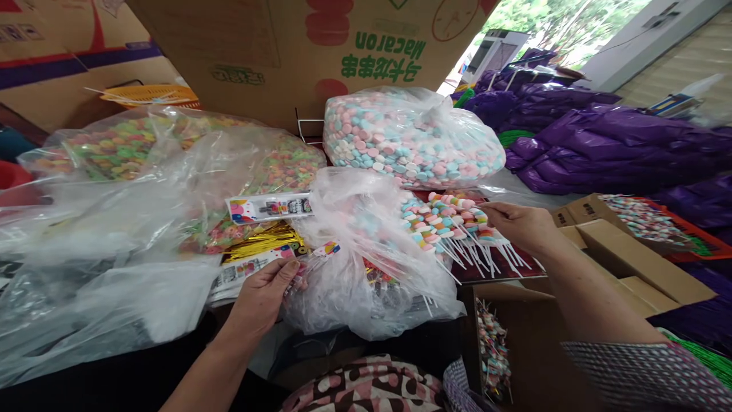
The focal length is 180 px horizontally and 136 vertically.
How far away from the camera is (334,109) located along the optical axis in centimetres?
42.3

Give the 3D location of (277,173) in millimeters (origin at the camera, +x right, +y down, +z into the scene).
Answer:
(-208, -103, 429)

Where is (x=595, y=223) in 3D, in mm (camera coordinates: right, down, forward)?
(1200, 119, 924)

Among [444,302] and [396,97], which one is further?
[396,97]

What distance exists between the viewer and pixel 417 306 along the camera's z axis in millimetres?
347

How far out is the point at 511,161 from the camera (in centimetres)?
175.3

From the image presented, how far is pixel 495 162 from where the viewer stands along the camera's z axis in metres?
0.448

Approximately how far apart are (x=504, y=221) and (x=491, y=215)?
1.13 inches

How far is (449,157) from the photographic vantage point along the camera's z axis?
0.409m

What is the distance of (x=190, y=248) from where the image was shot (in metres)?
0.295

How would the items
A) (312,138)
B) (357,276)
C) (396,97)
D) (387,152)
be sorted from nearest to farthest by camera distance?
(357,276) < (387,152) < (396,97) < (312,138)

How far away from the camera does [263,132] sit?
0.523m

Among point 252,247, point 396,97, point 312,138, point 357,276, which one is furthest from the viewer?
point 312,138

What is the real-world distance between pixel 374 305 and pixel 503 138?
257.8 centimetres

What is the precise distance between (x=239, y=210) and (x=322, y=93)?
0.463 meters

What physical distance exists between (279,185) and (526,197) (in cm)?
214.3

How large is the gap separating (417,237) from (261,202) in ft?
1.008

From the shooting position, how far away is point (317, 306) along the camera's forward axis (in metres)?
0.259

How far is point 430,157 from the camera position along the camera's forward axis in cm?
40.5

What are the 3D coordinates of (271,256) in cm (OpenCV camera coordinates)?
(-16.6, 12.2, 32.3)

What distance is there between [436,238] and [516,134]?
7.946ft

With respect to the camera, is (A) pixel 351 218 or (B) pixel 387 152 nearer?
(A) pixel 351 218
